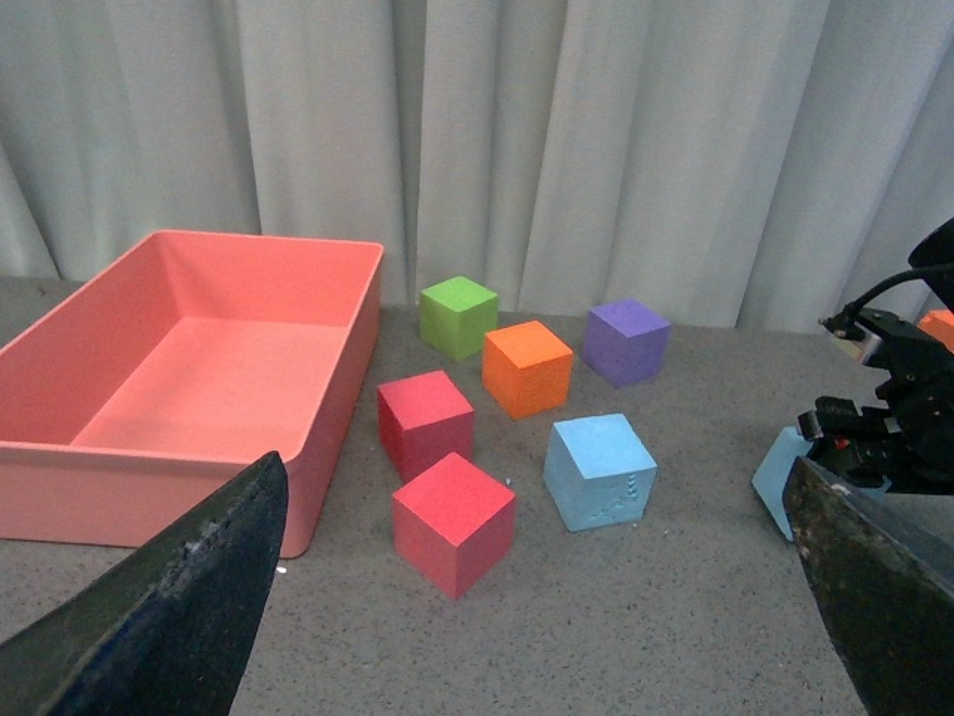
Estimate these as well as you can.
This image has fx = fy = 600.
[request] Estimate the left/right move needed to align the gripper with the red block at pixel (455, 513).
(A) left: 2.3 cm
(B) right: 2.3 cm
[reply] A
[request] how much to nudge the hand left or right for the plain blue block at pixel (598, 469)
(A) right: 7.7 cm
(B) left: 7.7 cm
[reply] A
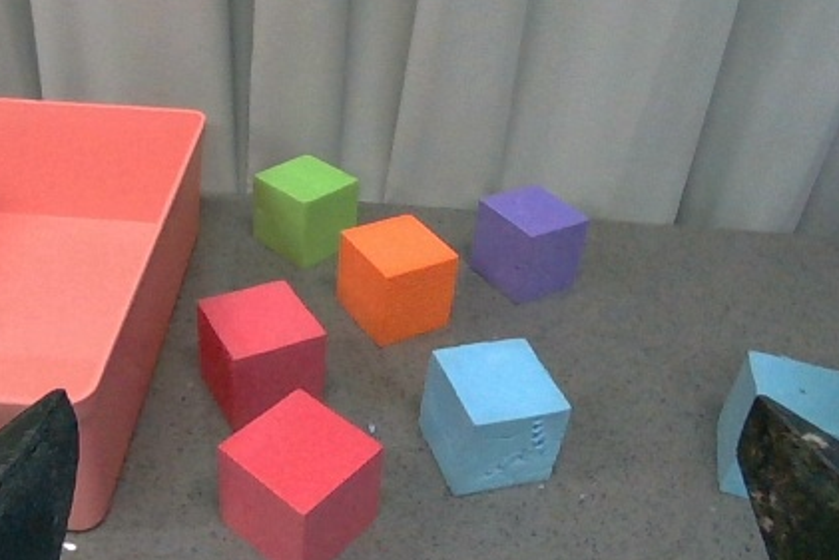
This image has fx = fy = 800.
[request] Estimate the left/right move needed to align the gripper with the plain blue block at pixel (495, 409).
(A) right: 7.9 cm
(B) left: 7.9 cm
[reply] A
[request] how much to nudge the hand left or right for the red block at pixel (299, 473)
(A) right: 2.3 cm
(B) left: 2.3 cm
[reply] B
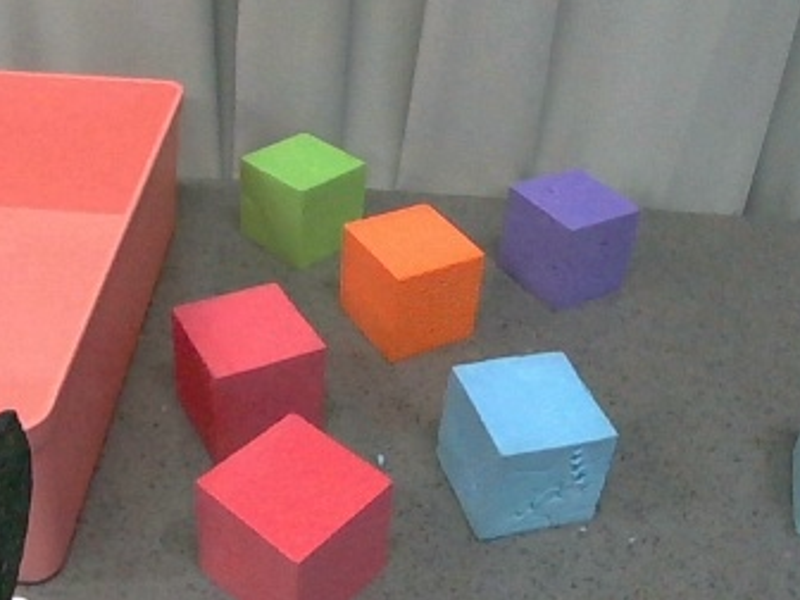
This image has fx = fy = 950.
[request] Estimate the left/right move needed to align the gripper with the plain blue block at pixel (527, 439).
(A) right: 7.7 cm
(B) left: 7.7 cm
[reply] A
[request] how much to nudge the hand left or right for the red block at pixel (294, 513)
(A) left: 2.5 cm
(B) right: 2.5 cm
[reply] A
